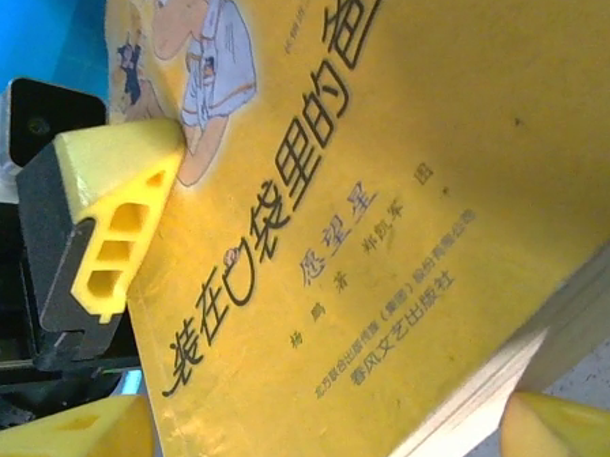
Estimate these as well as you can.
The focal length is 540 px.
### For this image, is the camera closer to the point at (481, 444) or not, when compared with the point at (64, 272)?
No

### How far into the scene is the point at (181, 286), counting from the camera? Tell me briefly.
The depth at the point at (181, 286) is 147 millimeters.

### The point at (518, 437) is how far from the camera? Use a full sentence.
The distance between the lens and the point at (518, 437) is 86 millimeters.

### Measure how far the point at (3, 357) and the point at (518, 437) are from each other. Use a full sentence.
Taking depth into account, the point at (3, 357) and the point at (518, 437) are 160 millimeters apart.

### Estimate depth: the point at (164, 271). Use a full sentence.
Seen from the camera, the point at (164, 271) lies at a depth of 155 millimeters.

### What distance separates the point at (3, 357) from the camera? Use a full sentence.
The estimated depth of the point at (3, 357) from the camera is 175 millimeters.

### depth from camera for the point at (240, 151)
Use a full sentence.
The distance from the camera to the point at (240, 151) is 125 millimeters.

